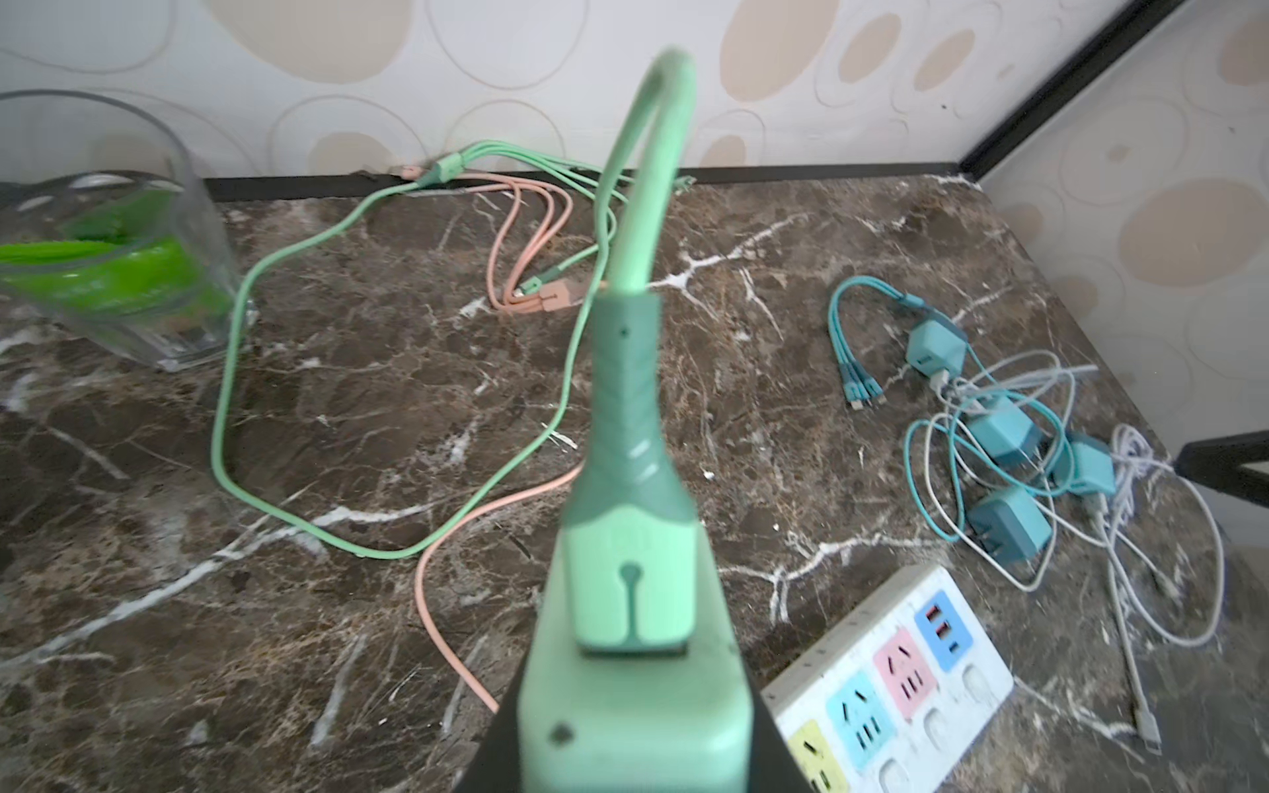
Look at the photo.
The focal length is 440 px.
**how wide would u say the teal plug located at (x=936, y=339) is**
4.9 centimeters, roughly.

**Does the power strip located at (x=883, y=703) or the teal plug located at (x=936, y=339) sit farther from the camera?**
I'd go with the teal plug.

